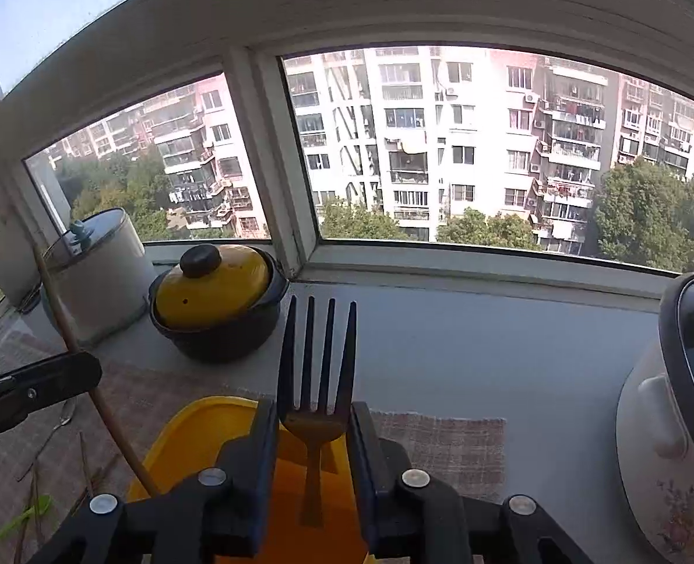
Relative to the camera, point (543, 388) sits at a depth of 33.4 centimeters.
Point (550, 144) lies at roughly 37.4 centimeters from the camera.
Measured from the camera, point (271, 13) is 29.2 centimeters away.
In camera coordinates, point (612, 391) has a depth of 31.3 centimeters.
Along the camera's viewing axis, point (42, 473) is 28.1 centimeters out.
